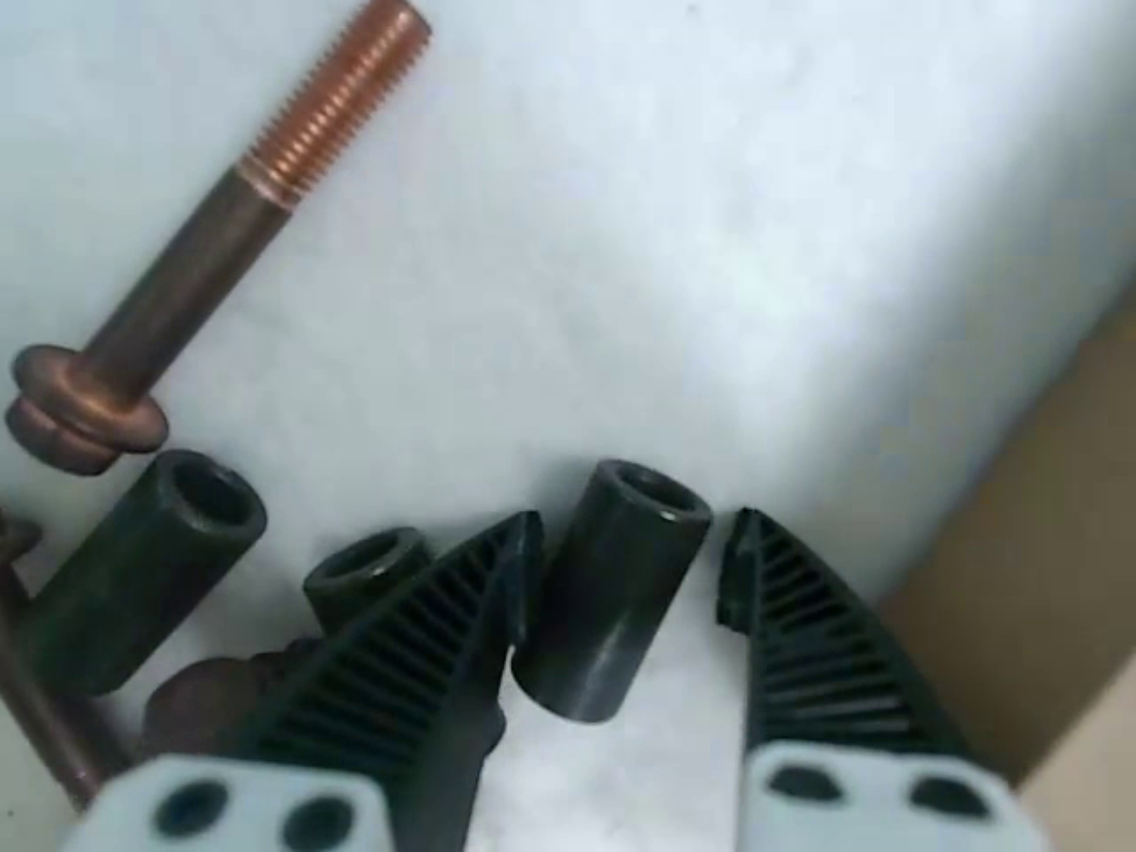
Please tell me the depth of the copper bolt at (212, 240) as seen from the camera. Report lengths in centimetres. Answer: 10.1 centimetres
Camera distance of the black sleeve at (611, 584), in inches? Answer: 4.4 inches
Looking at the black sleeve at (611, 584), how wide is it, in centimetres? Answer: 1.8 centimetres
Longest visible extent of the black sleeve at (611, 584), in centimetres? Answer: 3.8 centimetres
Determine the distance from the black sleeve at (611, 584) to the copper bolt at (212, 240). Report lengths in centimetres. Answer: 6.9 centimetres
